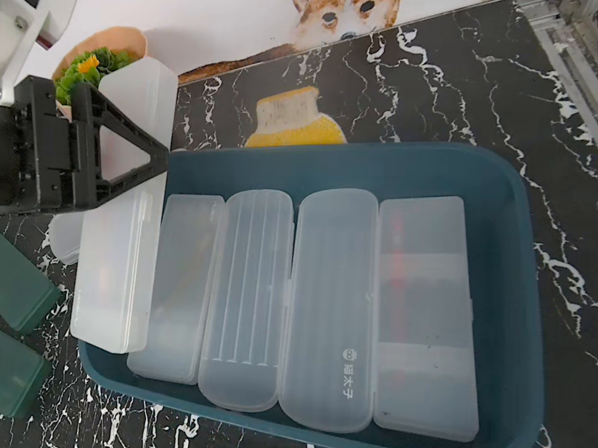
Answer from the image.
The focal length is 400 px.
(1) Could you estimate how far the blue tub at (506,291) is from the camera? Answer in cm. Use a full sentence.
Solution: The blue tub at (506,291) lies at roughly 35.4 centimeters from the camera.
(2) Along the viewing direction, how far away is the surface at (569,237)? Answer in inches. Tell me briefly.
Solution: The surface at (569,237) is at a depth of 17.0 inches.
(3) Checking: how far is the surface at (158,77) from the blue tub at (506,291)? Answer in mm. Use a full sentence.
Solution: The actual distance between the surface at (158,77) and the blue tub at (506,291) is close to 294 millimeters.
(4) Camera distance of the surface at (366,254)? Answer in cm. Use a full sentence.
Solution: The camera is separated from the surface at (366,254) by 40.1 centimeters.
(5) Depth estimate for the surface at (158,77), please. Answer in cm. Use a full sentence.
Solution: In this image, the depth of the surface at (158,77) is roughly 26.4 centimeters.
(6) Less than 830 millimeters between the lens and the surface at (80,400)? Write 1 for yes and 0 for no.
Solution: 1
